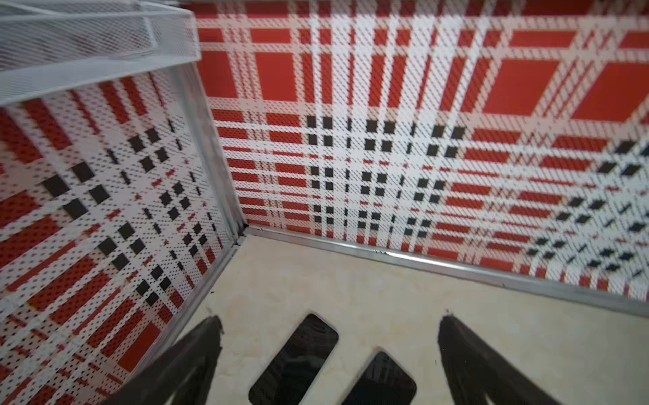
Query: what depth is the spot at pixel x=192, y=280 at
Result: Depth: 51.5 centimetres.
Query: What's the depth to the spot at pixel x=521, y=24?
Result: Roughly 28.2 centimetres from the viewpoint.
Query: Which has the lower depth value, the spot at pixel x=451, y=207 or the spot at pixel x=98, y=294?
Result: The nearer one is the spot at pixel x=98, y=294.
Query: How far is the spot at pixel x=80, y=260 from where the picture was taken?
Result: About 30.9 centimetres.
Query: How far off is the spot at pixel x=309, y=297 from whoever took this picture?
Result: Roughly 45.0 centimetres.
